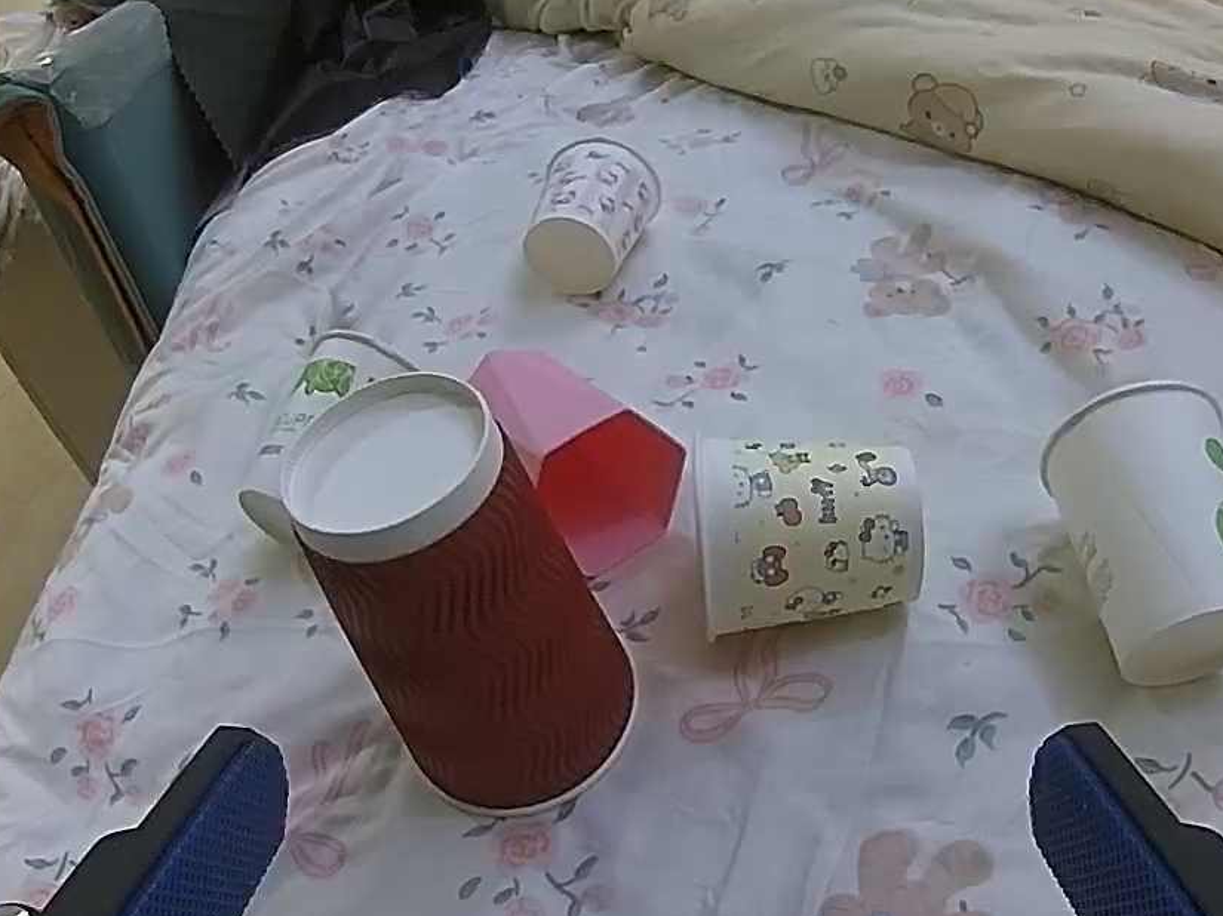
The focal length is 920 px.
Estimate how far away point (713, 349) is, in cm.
44.7
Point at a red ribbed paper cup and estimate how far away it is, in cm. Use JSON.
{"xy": [464, 606], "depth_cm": 22.6}
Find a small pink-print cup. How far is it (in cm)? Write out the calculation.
Position in the image: (589, 209)
Edge pixels: (541, 203), (642, 234)
Size in pixels = √((642 - 541)² + (234 - 203)²) = 106 px
Physical size ≈ 5.8 cm
Distance = focal length · physical size / size in pixels = 920 · 5.8 / 106 = 50.3 cm
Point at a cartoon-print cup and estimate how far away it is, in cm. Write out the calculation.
Position in the image: (805, 534)
Edge pixels: (697, 537), (924, 520)
Size in pixels = √((924 - 697)² + (537 - 520)²) = 228 px
Physical size ≈ 7.1 cm
Distance = focal length · physical size / size in pixels = 920 · 7.1 / 228 = 28.6 cm
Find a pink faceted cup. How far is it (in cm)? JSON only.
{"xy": [598, 461], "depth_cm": 32.8}
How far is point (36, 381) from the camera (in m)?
0.900
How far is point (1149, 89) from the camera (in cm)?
41.7
